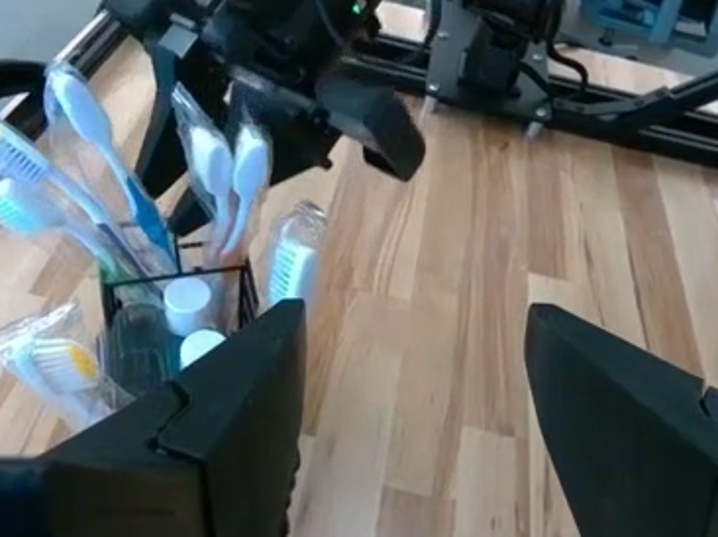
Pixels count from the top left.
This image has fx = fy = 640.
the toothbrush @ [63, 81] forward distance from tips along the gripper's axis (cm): 16.3
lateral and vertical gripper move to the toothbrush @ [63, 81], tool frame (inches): left: 5.2, up: 1.0
